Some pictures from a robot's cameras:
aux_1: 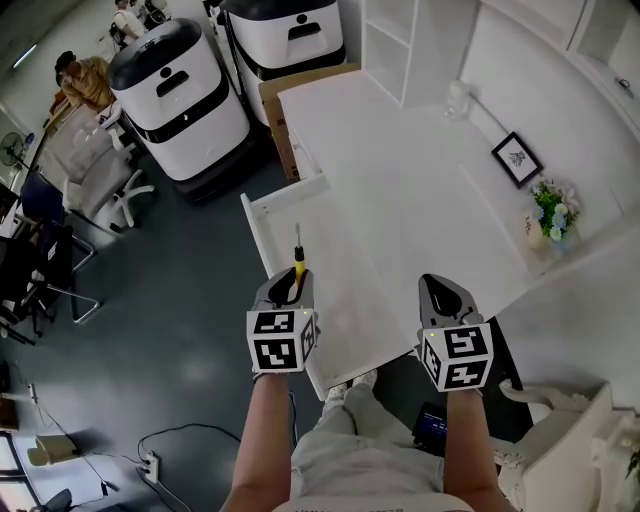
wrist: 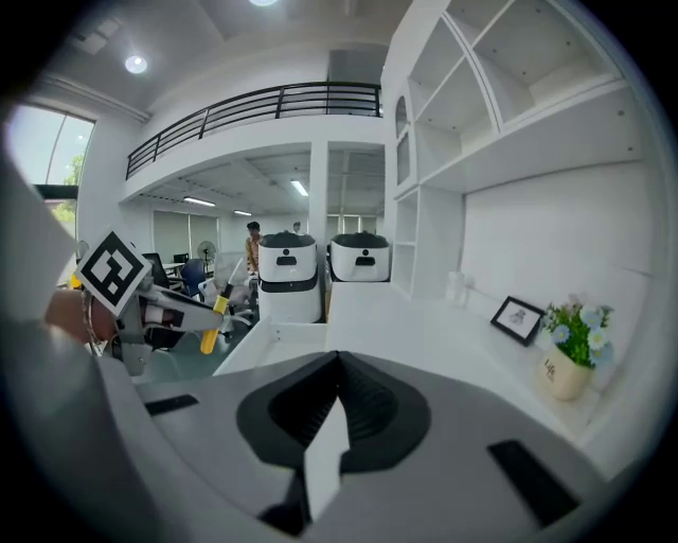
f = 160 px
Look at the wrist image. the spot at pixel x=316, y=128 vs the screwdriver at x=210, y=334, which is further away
The spot at pixel x=316, y=128.

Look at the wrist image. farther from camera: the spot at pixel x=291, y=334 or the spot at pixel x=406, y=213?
The spot at pixel x=406, y=213.

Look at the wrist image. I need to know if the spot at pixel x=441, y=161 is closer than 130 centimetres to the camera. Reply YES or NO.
YES.

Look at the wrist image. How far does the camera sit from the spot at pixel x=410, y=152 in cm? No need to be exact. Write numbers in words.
Fifty-eight centimetres.

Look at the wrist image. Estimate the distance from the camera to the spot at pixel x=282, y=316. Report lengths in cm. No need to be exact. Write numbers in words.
One hundred thirty-eight centimetres.

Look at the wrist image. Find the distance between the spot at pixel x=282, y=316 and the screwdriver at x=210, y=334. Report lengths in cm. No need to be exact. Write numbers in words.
One hundred twenty-nine centimetres.

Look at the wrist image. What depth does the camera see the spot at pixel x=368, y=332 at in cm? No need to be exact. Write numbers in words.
Forty-four centimetres.

